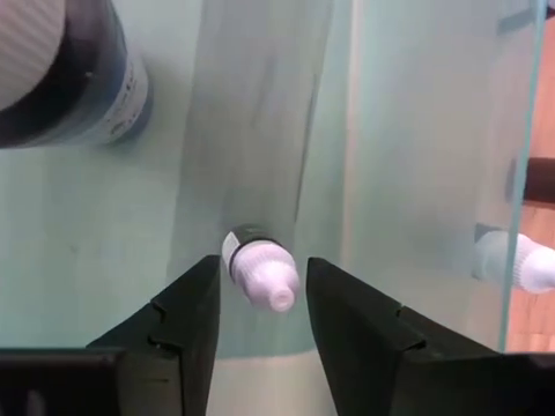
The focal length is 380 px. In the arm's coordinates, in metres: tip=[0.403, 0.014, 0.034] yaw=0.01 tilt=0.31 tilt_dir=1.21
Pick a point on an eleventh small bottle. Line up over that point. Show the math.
Eleventh small bottle: at (257, 265)
Going straight down, the gripper lands at: (271, 276)
Offset right in the picture ≈ -0.007 m
Offset up in the picture ≈ 0.007 m
Picture right, in the arm's axes = (cos(yaw), sin(yaw)) = (cos(0.01), sin(0.01)) = (1.000, 0.010)
Picture up, in the arm's axes = (-sin(yaw), cos(yaw)) = (-0.010, 1.000)
Move = offset right × picture right + offset up × picture up = -0.007 × (1.000, 0.010) + 0.007 × (-0.010, 1.000) = (-0.007, 0.007) m
Target = tip + move = (0.403, 0.014) + (-0.007, 0.007) = (0.396, 0.021) m
Distance to move = √((-0.007)² + 0.007²) = 0.010 m
Lined up before moving (within 0.02 m)? 0.010 < 0.02, so yes
